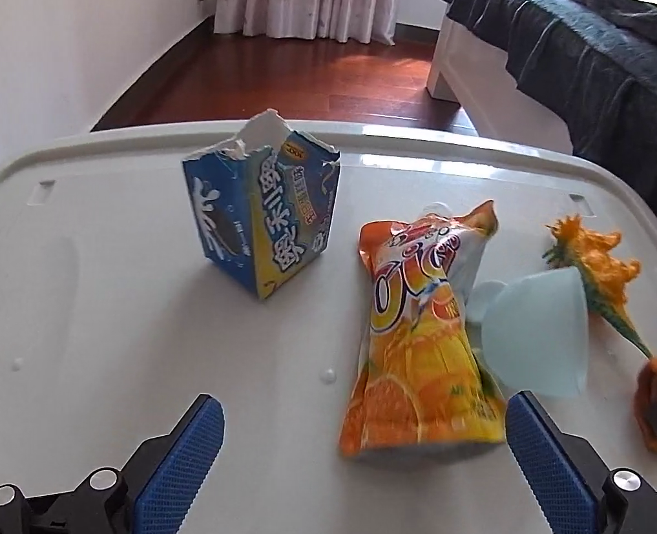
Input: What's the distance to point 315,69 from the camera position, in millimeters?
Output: approx. 1351 mm
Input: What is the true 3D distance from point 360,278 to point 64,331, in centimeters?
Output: approx. 17.2 cm
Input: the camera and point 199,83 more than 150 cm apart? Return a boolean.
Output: false
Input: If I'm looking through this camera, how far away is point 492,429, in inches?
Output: approx. 5.0 in
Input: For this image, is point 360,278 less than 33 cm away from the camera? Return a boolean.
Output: true
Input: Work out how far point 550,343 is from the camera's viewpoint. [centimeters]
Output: approx. 15.1 cm
